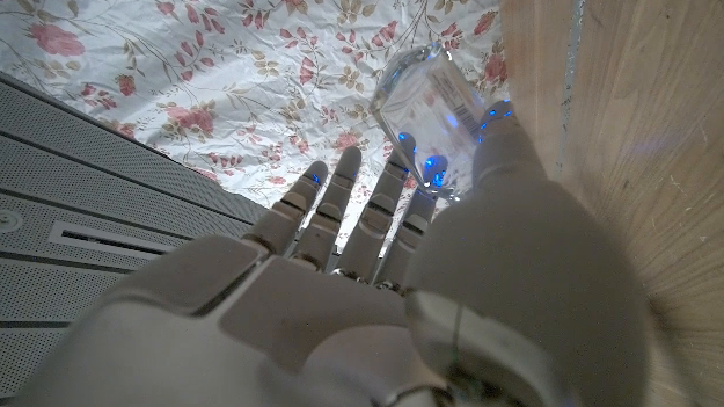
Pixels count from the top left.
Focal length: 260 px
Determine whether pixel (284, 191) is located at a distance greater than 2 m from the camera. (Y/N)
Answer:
N
